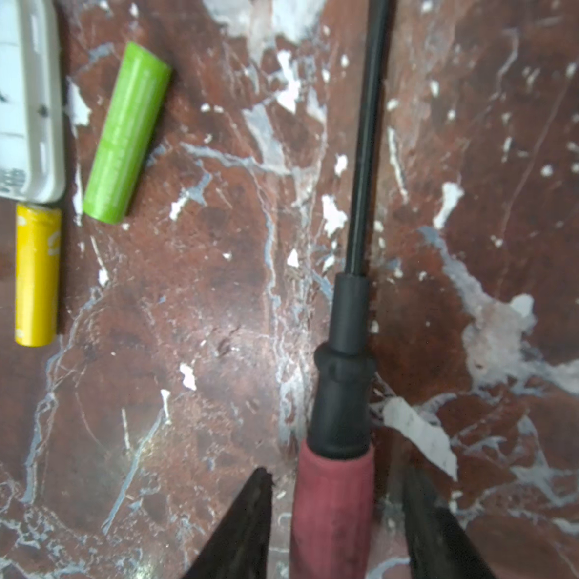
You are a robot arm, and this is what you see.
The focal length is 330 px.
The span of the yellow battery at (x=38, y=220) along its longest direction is 4 centimetres.
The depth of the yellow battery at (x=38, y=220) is 10 centimetres.
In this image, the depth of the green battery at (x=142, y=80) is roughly 8 centimetres.
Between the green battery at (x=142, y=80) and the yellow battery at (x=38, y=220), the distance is 5 centimetres.
